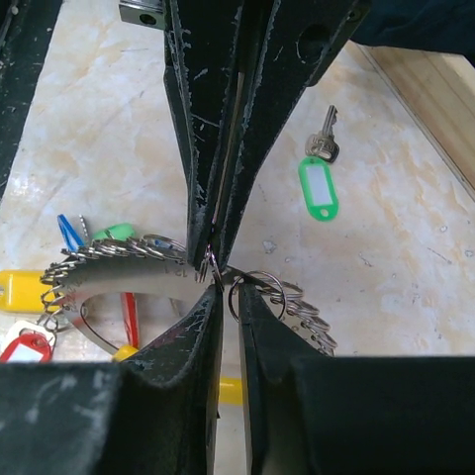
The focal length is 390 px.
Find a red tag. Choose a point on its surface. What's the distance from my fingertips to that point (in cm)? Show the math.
Where the fingertips would meet: pixel (232, 293), depth ≈ 14.9 cm
Red tag: pixel (28, 348), depth ≈ 20.2 cm
Forward = object depth − fingertip depth = 20.2 − 14.9 = 5.3 cm
Right of the fingertips ≈ -10.9 cm
Down from the fingertips ≈ 3.7 cm
Total distance = √(forward² + right² + down²) = √(5.3² + (-10.9)² + 3.7²) = 12.7 cm
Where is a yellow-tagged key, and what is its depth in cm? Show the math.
Pixel: (15, 291)
Edge pixels: (18, 270), (18, 312)
Apparent size = 312 − 270 = 42 px
Physical size ≈ 2.2 cm
Distance from the camera = focal length × physical size ÷ apparent size = 390 × 2.2 ÷ 42 = 20.4 cm
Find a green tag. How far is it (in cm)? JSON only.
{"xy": [320, 197], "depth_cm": 26.5}
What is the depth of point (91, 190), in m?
0.241
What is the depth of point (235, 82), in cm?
10.2
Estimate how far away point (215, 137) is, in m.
0.109
